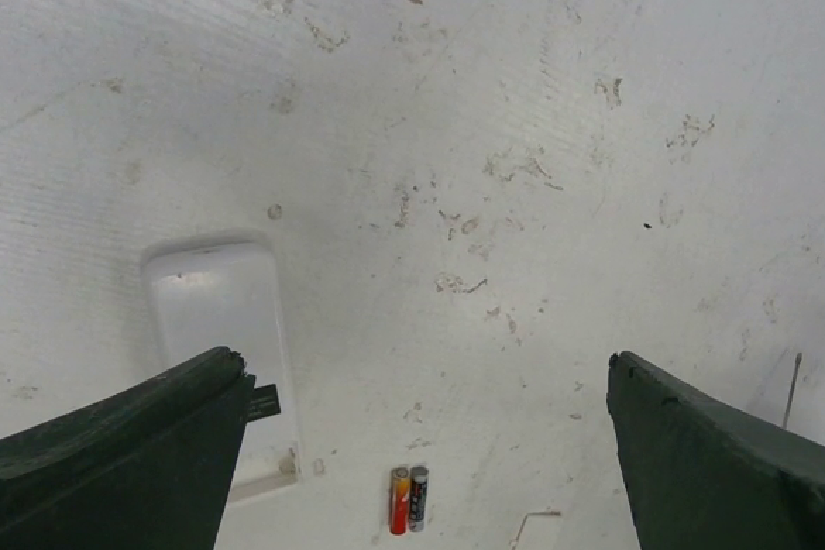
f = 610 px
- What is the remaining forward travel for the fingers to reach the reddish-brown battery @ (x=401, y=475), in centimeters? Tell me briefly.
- Along the tool axis, the reddish-brown battery @ (x=401, y=475) sits beyond the tool tip by 6.1 cm.
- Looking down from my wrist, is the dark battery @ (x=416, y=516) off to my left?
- Yes
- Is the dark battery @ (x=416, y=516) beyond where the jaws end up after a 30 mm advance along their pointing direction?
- Yes
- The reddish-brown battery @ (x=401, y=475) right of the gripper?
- No
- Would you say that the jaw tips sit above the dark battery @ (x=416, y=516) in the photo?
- Yes.
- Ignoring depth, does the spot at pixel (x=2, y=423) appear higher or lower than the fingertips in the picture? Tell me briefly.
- The spot at pixel (x=2, y=423) is lower in the picture.
